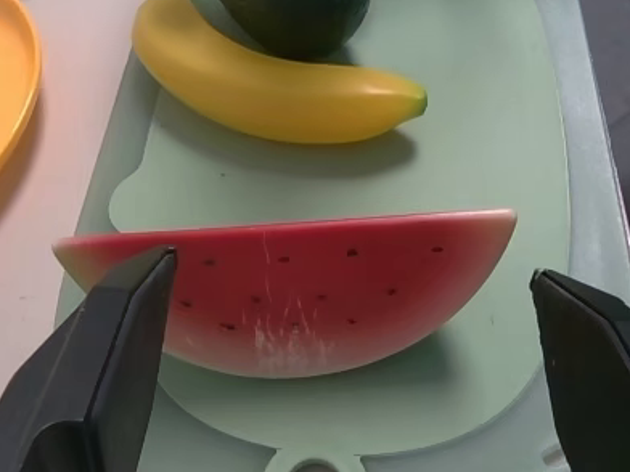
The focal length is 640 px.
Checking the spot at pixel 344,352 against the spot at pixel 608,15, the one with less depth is the spot at pixel 344,352.
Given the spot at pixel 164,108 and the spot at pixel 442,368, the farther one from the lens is the spot at pixel 164,108.
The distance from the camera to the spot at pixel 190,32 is 0.257 m.
